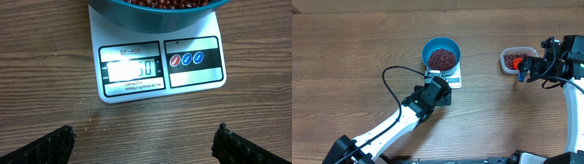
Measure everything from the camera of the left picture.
Which direction and how far sideways to align the fingertips with the scale @ column 196, row 79 (centimetres)?

5.9 centimetres to the right

What's the approach-axis offset to the scale @ column 196, row 79 from the fingertips (centimetres)?

8.7 centimetres

